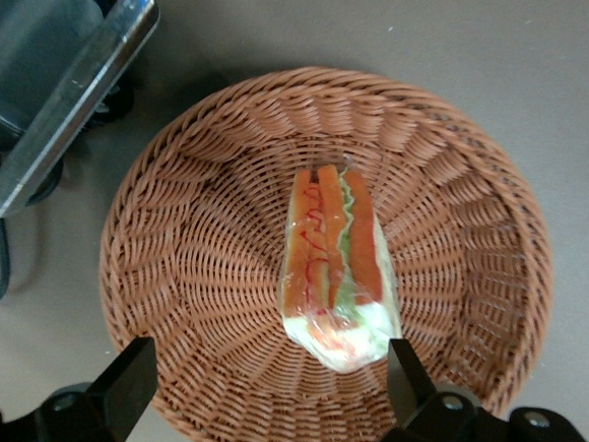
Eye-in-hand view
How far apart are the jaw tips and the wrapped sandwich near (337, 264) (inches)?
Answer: Around 1.9 in to the wrapped sandwich near (337, 264).
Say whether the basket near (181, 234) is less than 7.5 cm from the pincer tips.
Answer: No.
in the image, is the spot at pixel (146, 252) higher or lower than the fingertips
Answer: The spot at pixel (146, 252) is higher in the image.
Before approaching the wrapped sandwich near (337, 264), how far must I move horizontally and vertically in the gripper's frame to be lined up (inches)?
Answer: The gripper should go 1.1 in right and 1.0 in up.
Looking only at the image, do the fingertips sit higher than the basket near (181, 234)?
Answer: No.
